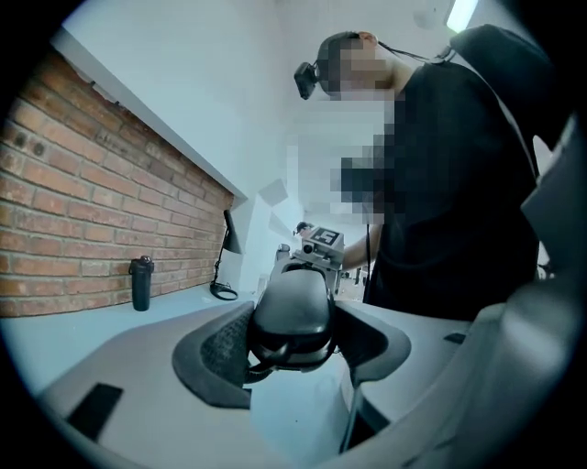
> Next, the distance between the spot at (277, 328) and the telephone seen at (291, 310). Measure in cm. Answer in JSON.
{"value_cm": 1.6}
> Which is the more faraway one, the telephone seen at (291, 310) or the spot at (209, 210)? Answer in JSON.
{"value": "spot at (209, 210)"}
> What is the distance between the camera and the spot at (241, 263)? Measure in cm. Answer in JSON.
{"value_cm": 93.9}
